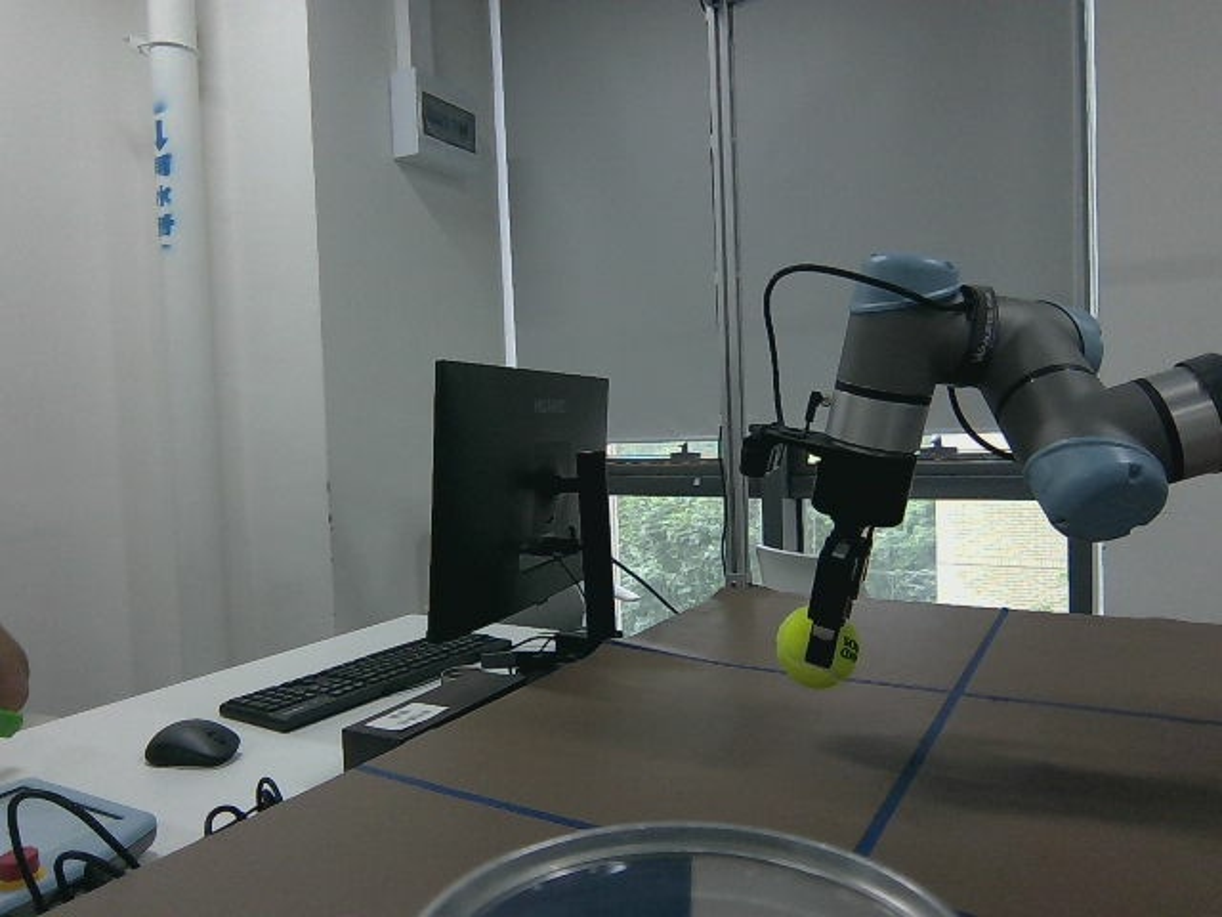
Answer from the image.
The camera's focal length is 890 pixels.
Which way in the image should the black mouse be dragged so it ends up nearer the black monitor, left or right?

Right.

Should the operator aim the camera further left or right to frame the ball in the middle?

Right.

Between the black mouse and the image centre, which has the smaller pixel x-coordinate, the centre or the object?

The object.

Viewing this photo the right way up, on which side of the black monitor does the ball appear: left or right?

Right.

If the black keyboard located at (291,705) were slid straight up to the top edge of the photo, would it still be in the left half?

Yes.

